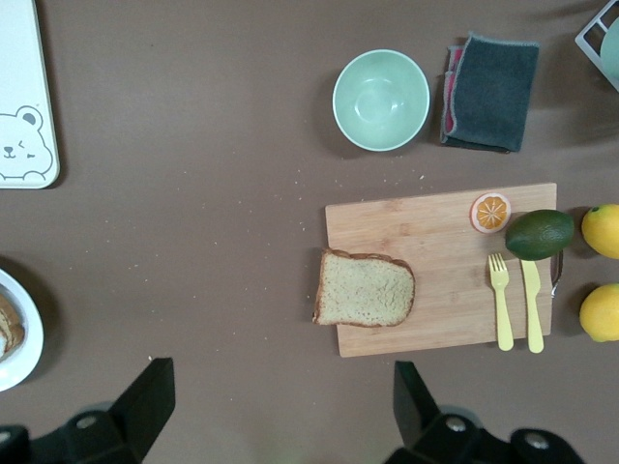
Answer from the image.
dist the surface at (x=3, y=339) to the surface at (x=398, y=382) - 611mm
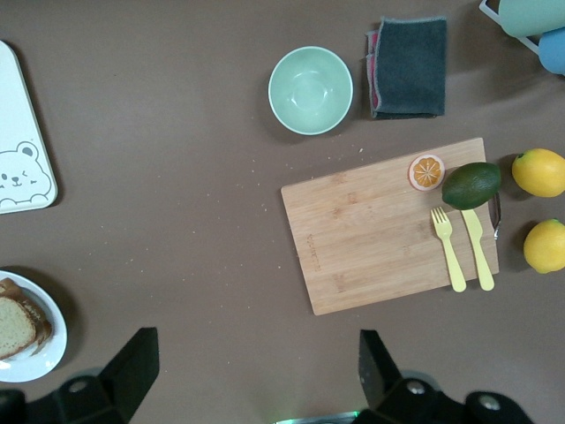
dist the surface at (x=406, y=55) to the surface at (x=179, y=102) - 356mm
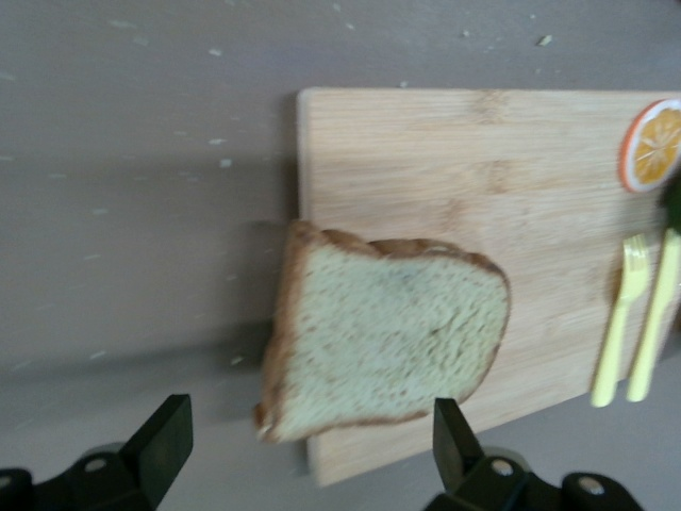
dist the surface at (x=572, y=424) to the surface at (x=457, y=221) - 272mm
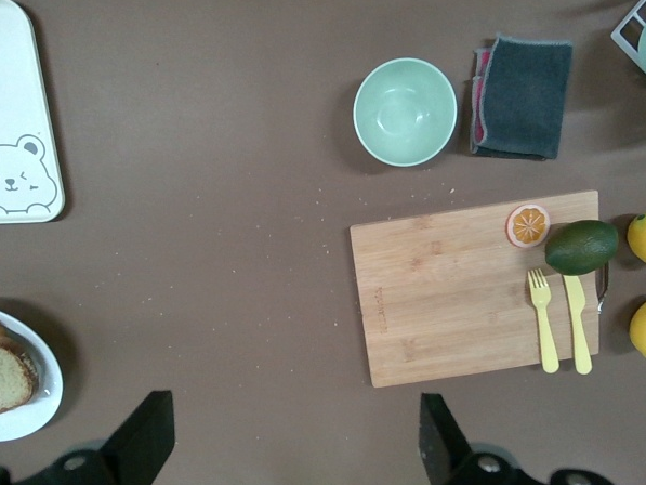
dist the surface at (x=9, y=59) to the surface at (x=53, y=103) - 67mm
